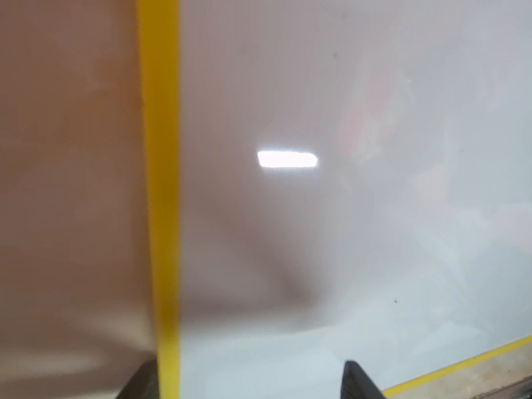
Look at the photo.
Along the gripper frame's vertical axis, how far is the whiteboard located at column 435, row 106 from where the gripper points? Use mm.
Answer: 71 millimetres up.
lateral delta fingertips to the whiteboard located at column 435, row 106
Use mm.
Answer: 40 millimetres to the right.
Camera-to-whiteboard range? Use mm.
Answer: Roughly 72 millimetres.
